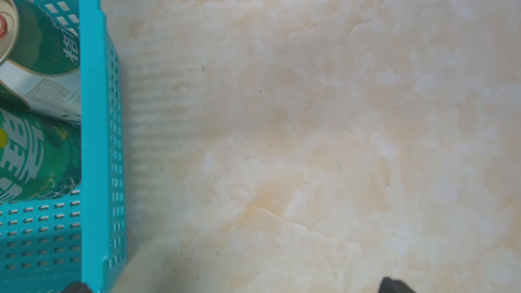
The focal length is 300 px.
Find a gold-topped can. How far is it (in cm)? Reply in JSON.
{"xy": [9, 51], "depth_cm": 17.2}
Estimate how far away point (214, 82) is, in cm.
27.8
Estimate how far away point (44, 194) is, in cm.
22.8
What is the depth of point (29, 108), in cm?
21.0
